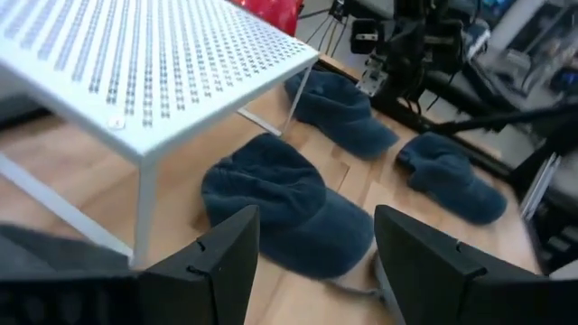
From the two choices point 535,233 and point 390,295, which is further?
point 535,233

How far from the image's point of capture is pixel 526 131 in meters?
0.555

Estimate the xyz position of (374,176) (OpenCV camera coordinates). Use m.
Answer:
(0.123, 0.016, 0.434)

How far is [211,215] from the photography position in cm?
30.0

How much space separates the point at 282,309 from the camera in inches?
10.69

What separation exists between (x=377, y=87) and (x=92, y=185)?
0.496 metres

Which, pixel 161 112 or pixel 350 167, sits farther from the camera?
pixel 350 167

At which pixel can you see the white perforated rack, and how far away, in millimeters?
(154, 67), 227 millimeters

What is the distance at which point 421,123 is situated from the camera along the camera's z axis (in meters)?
0.559

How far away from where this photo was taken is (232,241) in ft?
0.244

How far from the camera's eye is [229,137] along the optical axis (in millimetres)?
406

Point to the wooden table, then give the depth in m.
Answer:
(81, 176), 0.305 m

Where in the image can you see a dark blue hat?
(284,212)

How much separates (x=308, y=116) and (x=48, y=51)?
338mm

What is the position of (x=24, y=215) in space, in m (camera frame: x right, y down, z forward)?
(-0.243, 0.045, 0.264)

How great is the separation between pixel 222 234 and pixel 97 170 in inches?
12.01

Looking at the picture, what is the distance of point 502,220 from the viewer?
17.70 inches

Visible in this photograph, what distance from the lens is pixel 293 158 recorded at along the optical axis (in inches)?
13.72

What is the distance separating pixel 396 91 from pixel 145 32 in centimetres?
45.1

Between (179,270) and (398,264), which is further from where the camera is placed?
(398,264)
